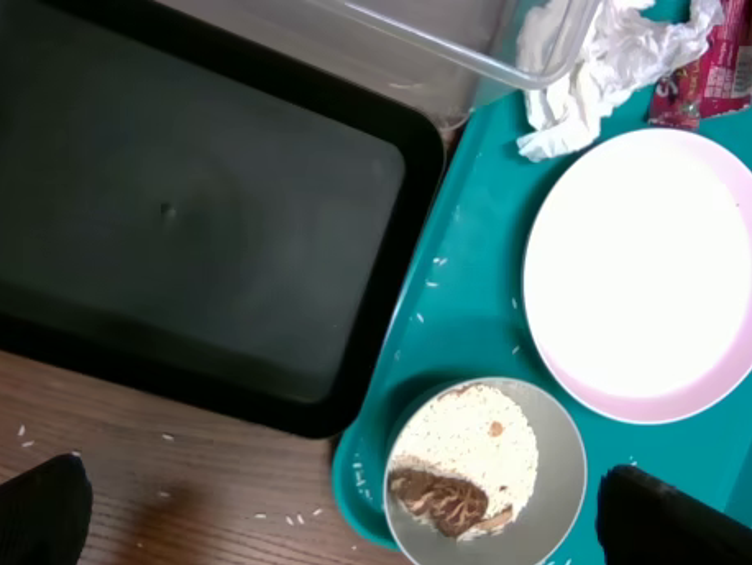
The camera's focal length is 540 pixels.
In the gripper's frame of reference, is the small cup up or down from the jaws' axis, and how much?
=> down 0.204 m
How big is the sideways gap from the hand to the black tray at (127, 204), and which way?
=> left 0.122 m
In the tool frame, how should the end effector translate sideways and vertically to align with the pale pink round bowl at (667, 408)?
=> right 0.212 m, down 0.147 m
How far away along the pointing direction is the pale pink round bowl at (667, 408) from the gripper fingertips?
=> approximately 0.212 m
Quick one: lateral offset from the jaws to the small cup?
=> right 0.082 m
